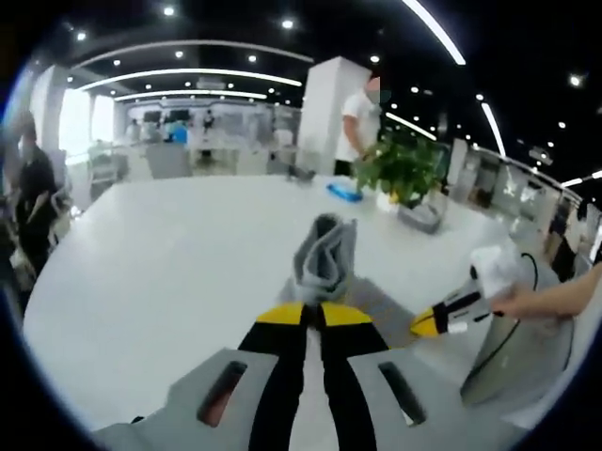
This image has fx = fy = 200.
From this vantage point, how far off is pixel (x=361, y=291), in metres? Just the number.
0.358
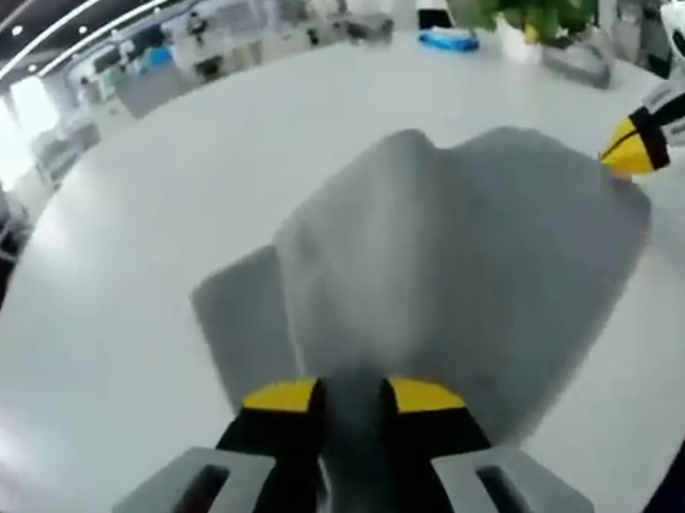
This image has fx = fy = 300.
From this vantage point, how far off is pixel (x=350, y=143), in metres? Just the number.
0.320
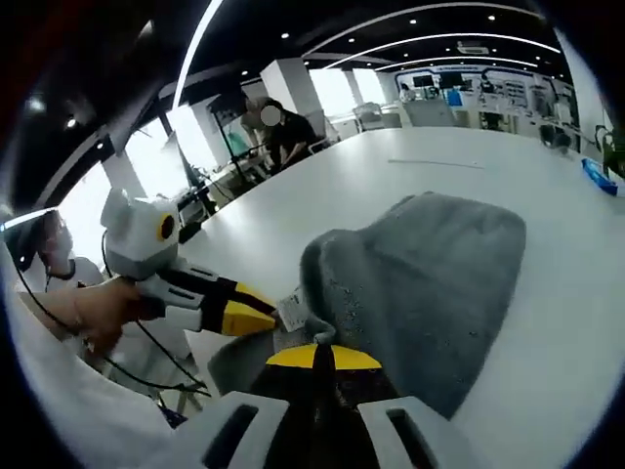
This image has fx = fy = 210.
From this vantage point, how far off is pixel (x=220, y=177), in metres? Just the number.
1.914
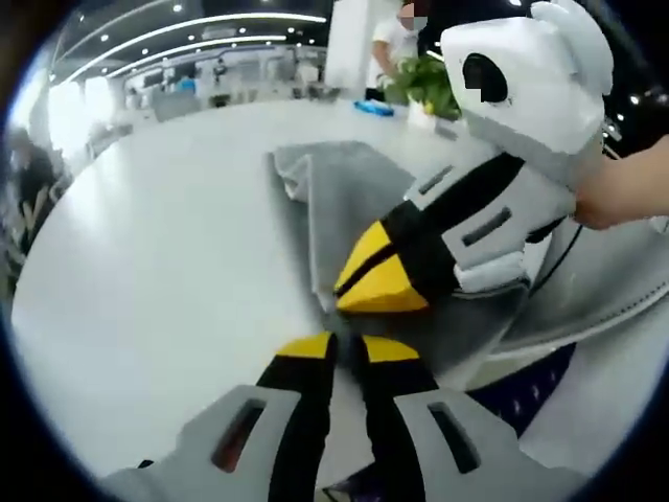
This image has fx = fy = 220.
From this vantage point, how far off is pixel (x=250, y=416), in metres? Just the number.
0.048
